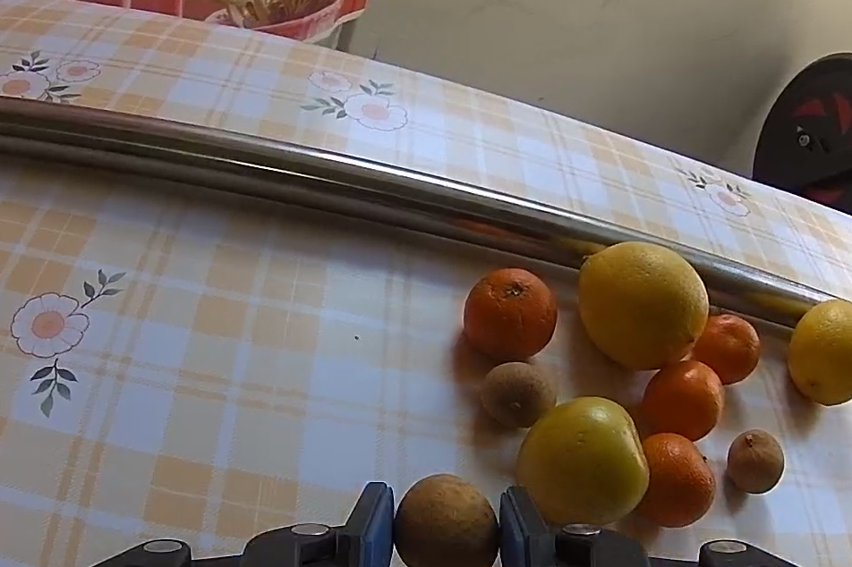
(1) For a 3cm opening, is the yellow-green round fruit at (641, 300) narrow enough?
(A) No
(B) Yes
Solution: (A) No
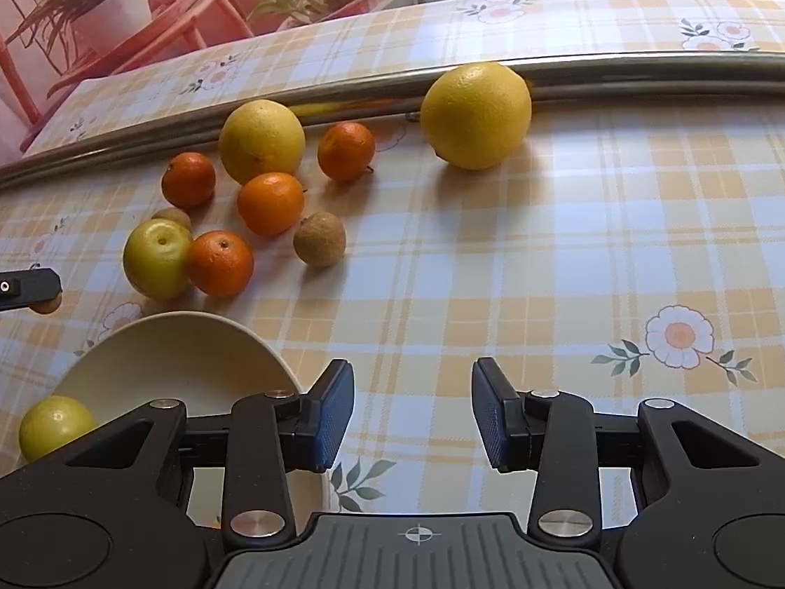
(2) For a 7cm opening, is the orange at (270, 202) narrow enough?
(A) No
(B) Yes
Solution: (B) Yes
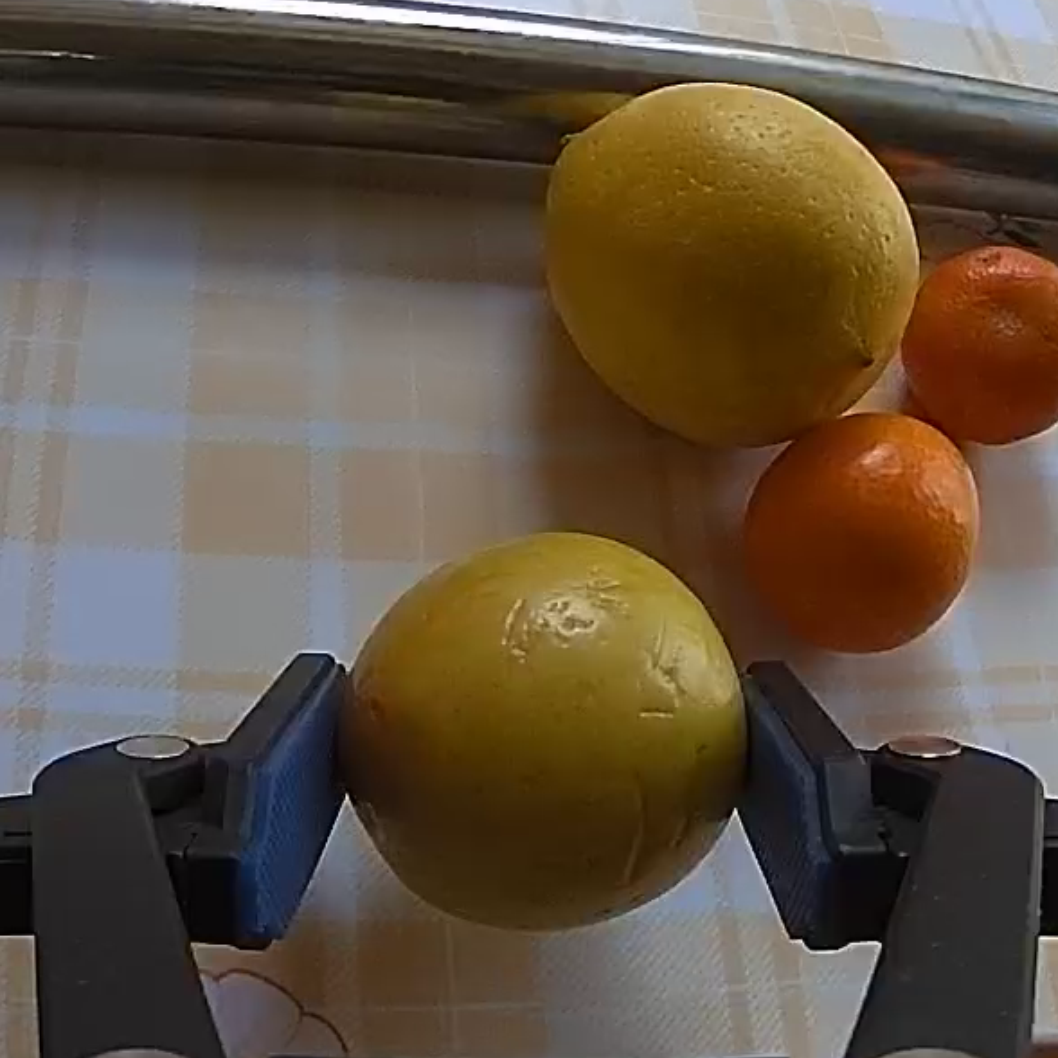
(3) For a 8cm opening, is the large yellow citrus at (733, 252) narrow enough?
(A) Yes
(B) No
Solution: (A) Yes
